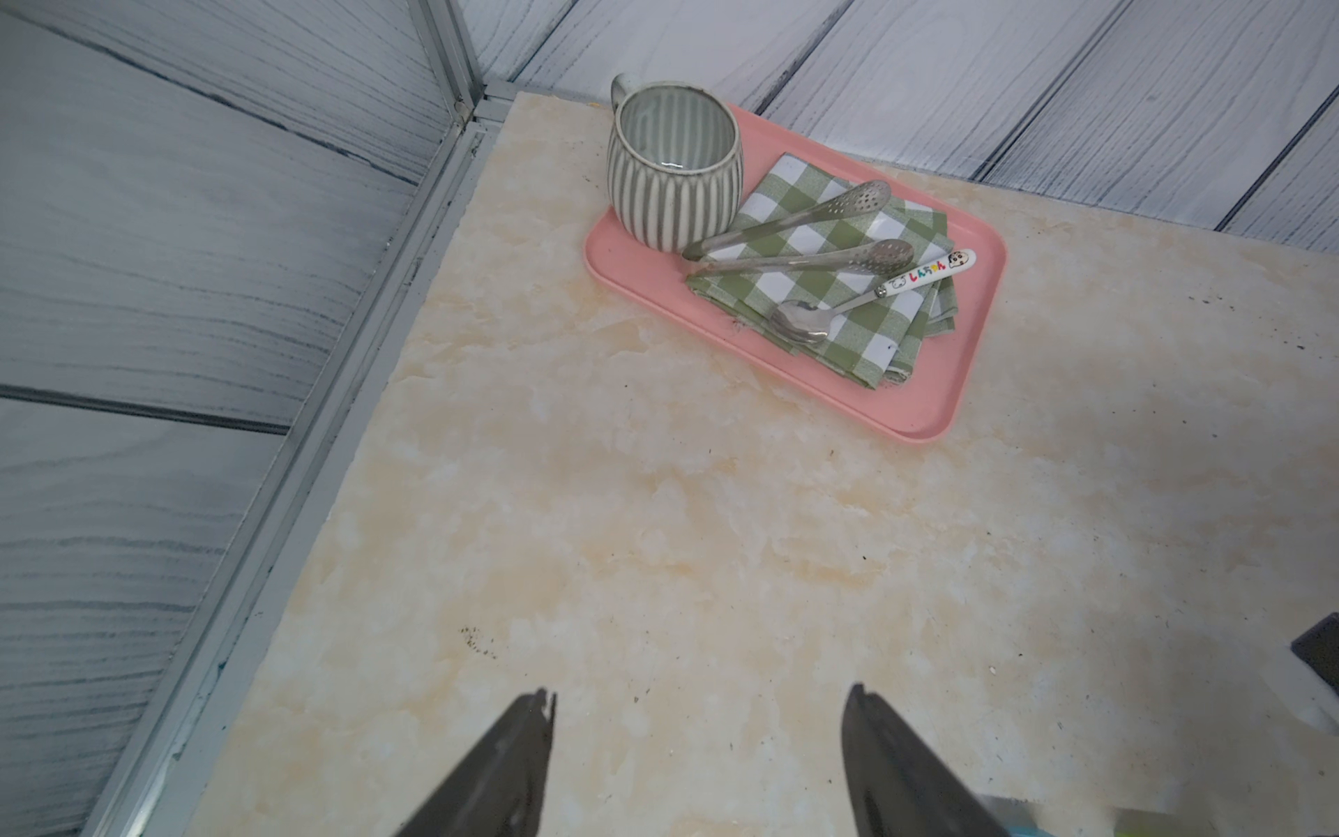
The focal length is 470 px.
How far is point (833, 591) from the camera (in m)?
0.30
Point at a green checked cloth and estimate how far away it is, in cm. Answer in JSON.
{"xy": [872, 350], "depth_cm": 34.3}
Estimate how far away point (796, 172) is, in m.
0.40
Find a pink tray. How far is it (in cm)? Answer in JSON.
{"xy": [909, 411], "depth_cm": 34.3}
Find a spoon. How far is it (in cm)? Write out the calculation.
Position in the image: (862, 199)
Edge pixels: (685, 247), (890, 190)
Apparent size = sqrt((890 - 685)^2 + (247 - 190)^2) = 213 px
Actual size ≈ 17.5 cm
Depth = focal length * actual size / apparent size = 470 * 17.5 / 213 = 38.6 cm
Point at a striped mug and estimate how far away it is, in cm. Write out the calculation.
Position in the image: (681, 123)
Edge pixels: (607, 160), (742, 168)
Apparent size = sqrt((742 - 607)^2 + (168 - 160)^2) = 135 px
Actual size ≈ 9.7 cm
Depth = focal length * actual size / apparent size = 470 * 9.7 / 135 = 33.8 cm
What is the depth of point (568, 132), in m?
0.42
